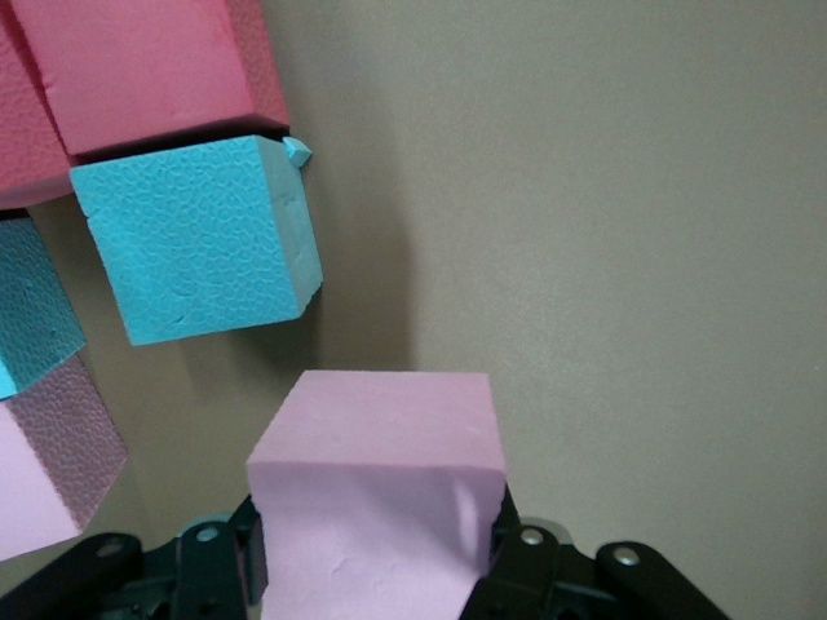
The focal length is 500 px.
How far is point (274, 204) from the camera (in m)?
0.158
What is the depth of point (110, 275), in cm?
15.9
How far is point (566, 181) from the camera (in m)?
0.215
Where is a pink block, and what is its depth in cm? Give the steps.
Location: (377, 468)
Endpoints: (252, 495), (502, 495)
Size in pixels = 502 - 252 = 250 px
Real size ≈ 6.0 cm
Distance = focal length * real size / size in pixels = 500 * 6.0 / 250 = 12.0 cm
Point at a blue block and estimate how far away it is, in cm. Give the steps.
Location: (202, 229)
Endpoints: (182, 147), (216, 331)
Size in pixels = sqrt((216 - 182)^2 + (331 - 147)^2) = 187 px
Real size ≈ 5.8 cm
Distance = focal length * real size / size in pixels = 500 * 5.8 / 187 = 15.5 cm
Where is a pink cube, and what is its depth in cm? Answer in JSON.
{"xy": [136, 71], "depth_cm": 14.4}
